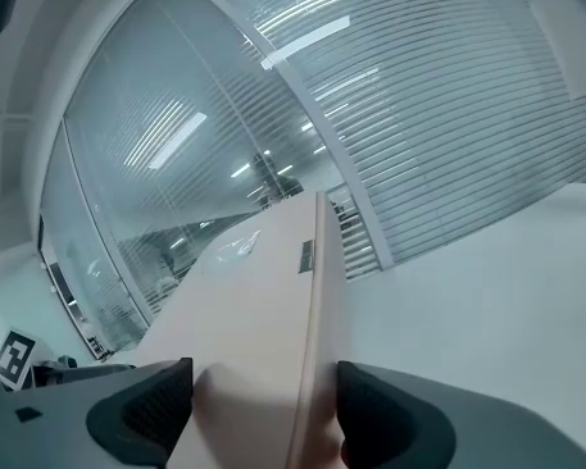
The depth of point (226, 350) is 0.086 m.
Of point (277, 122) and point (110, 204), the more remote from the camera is point (110, 204).
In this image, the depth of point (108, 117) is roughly 0.596 m.
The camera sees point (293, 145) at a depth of 0.498 m.
